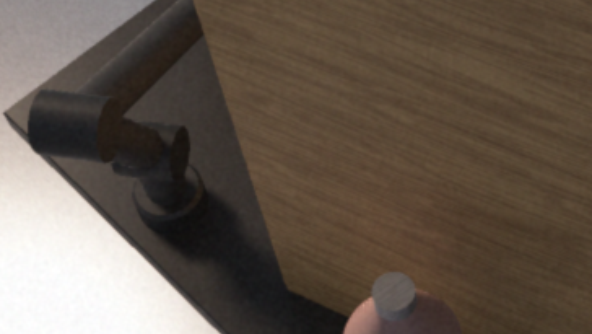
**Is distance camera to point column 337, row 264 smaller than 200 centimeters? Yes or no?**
Yes.

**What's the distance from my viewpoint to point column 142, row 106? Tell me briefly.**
Point column 142, row 106 has a depth from the camera of 142.4 centimeters.

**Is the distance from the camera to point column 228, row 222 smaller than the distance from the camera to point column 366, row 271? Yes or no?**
No.

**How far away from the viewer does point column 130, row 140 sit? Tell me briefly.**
Point column 130, row 140 lies at roughly 116.2 centimeters from the camera.

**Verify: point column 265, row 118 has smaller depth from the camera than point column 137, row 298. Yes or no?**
Yes.

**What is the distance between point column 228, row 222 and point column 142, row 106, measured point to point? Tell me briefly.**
Measured in 3D, the distance from point column 228, row 222 to point column 142, row 106 is 17.5 centimeters.

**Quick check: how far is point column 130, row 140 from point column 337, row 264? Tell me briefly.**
Between point column 130, row 140 and point column 337, row 264, the distance is 20.5 centimeters.

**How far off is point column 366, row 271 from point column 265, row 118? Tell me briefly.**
Point column 265, row 118 and point column 366, row 271 sit about 19.8 centimeters from each other.

